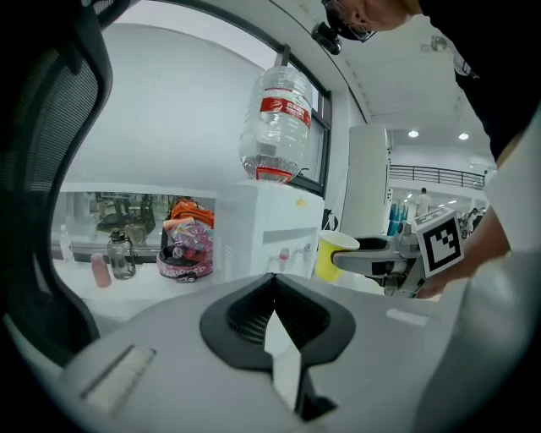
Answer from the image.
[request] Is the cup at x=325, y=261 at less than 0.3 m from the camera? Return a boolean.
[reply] true
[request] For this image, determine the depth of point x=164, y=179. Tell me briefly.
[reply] Around 0.563 m.
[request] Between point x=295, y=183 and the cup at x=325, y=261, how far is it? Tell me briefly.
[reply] About 1.022 m, straight-line.
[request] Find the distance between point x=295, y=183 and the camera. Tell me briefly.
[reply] Roughly 1.142 m from the viewpoint.
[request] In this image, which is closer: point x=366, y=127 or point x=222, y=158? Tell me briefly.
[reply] Looks like point x=222, y=158.
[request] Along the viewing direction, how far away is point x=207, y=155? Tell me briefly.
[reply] About 0.687 m from the camera.
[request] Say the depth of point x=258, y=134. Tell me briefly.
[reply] Estimated at 0.325 m.
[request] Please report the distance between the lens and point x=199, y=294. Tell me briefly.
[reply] About 0.069 m from the camera.
